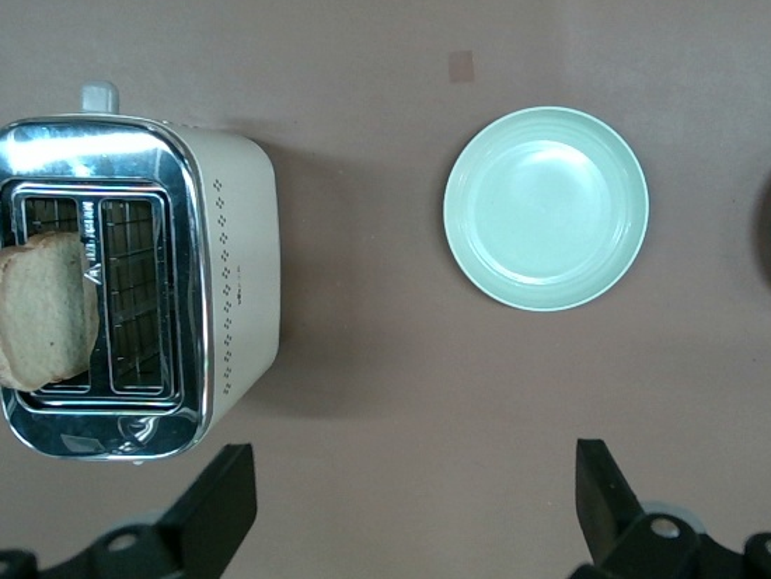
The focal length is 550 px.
The breadth of the plate at (547, 192) is about 20.1 cm.
The camera's distance to the toaster comes out to 36.9 cm.
Measured point to point, the bread slice at (48, 299) and the plate at (547, 192) are 41.8 cm apart.
